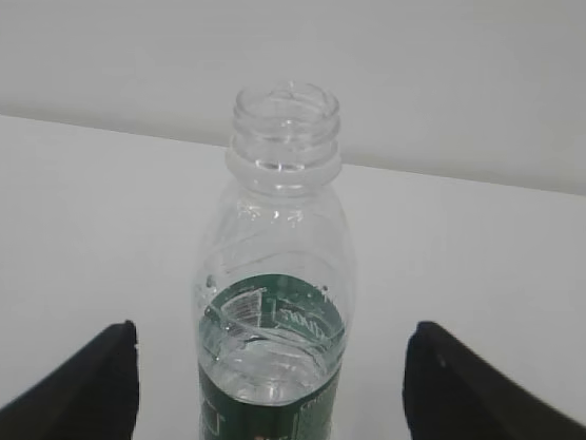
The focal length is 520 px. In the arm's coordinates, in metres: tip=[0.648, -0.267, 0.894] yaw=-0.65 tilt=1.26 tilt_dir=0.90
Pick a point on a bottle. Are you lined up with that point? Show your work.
Bottle: at (276, 318)
Going straight down, the gripper lands: below the image
Error right in the image ≈ 0.006 m
Error up in the image ≈ 0.038 m
Image right, in the arm's axes = (cos(yaw), sin(yaw)) = (cos(-0.65), sin(-0.65)) = (0.796, -0.605)
Image up, in the arm's axes = (-sin(yaw), cos(yaw)) = (0.605, 0.796)
Move = error right × image right + error up × image up = 0.006 × (0.796, -0.605) + 0.038 × (0.605, 0.796) = (0.028, 0.027) m
New position = tip + move = (0.648, -0.267) + (0.028, 0.027) = (0.676, -0.240) m
Distance to move = √(0.028² + 0.027²) = 0.039 m
Lined up (within 0.02 m)? 0.039 ≥ 0.02, so no
